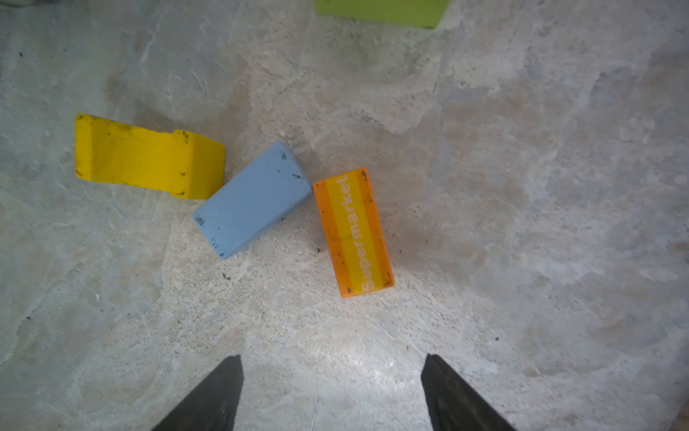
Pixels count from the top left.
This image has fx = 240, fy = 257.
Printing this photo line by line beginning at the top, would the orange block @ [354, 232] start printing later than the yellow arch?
yes
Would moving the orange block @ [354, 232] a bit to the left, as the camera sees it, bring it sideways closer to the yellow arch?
yes
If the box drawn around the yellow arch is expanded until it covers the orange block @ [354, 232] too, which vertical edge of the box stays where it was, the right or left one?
left
